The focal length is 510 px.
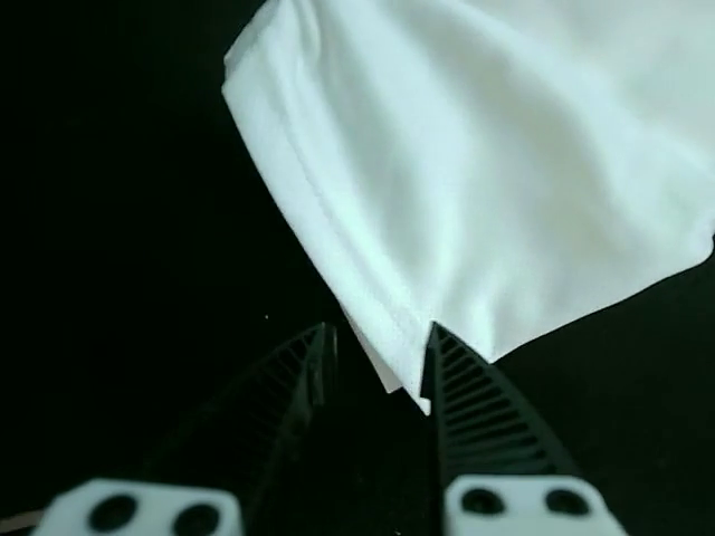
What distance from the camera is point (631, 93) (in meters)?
0.146

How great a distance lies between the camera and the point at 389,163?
0.454 feet

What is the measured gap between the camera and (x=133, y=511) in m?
0.072

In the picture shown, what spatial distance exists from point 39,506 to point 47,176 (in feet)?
0.357

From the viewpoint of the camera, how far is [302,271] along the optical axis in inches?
5.99

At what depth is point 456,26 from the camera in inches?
5.33

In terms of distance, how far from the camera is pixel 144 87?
135 mm

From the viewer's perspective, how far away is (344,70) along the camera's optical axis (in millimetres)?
132

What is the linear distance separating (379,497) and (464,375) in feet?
0.290

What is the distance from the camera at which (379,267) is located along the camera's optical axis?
0.475ft

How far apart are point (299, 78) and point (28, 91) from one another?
0.071 m

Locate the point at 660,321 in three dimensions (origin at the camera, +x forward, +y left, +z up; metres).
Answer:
(0.166, -0.100, -0.020)

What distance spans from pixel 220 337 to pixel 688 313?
15.1cm

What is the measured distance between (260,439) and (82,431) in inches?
3.95

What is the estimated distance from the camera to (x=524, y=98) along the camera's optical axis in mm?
142

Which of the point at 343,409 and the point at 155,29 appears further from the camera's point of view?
the point at 343,409

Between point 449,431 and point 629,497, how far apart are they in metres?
0.136

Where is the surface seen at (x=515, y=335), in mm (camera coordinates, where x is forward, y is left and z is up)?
(162, -52, -24)

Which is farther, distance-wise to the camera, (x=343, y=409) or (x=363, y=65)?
(x=343, y=409)

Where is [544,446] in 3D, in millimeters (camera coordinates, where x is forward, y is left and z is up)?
(87, -33, -32)
